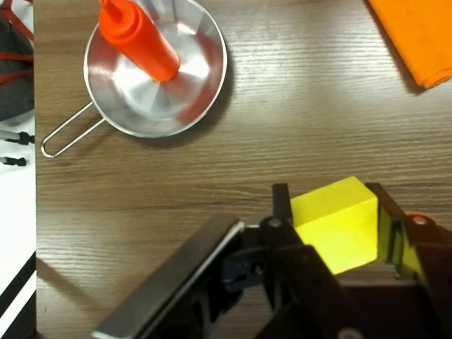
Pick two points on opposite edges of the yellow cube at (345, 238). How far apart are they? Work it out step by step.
Real size: about 3.9 cm
Edges: (325, 186), (356, 267)
Size in pixels = sqrt((356 - 325)^2 + (267 - 186)^2) = 87 px
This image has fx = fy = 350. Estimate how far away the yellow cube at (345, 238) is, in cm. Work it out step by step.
Depth = focal length * real size / size in pixels = 350 * 3.9 / 87 = 15.7 cm
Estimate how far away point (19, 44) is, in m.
1.078
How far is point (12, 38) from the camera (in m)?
1.067
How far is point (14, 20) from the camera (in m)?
1.081
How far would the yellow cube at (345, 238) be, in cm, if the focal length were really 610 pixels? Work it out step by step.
Depth = focal length * real size / size in pixels = 610 * 3.9 / 87 = 27.3 cm
